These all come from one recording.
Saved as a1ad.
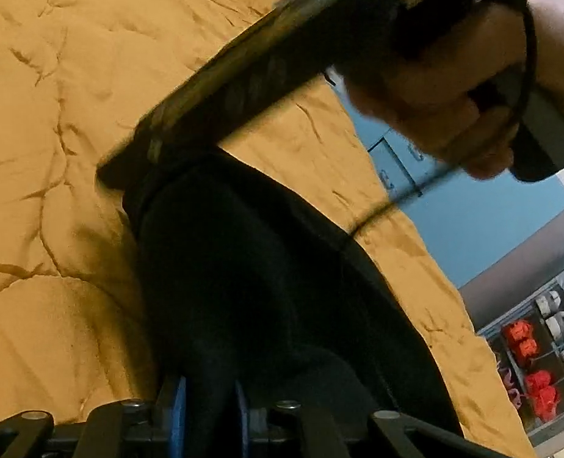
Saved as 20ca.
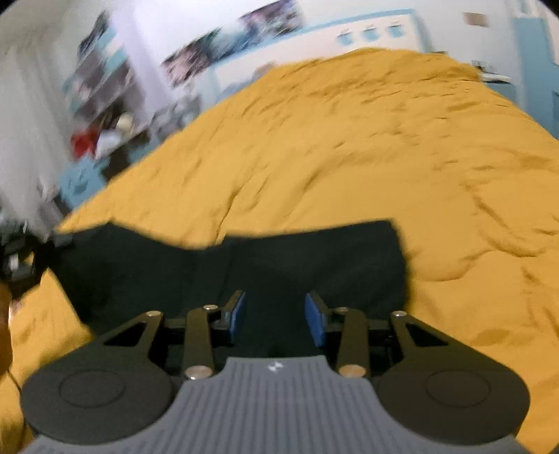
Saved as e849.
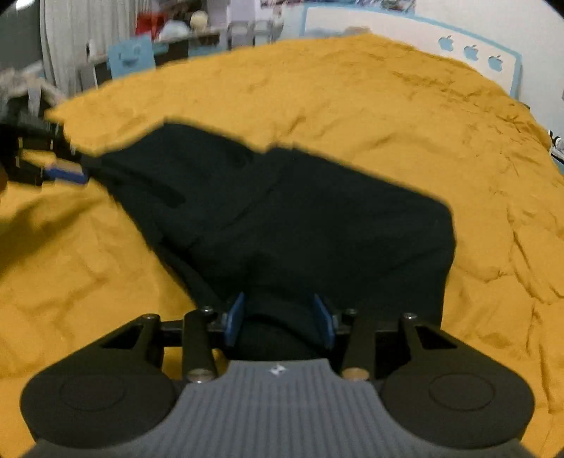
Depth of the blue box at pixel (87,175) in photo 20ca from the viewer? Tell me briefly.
Its depth is about 161.8 cm.
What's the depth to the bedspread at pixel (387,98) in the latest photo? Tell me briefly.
I'd say 55.9 cm.
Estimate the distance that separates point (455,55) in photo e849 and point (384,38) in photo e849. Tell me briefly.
It's about 47.7 cm.
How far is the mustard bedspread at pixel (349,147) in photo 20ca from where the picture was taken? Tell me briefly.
41.6 cm.
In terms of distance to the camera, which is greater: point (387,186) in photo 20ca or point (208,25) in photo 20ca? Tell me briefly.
point (208,25) in photo 20ca
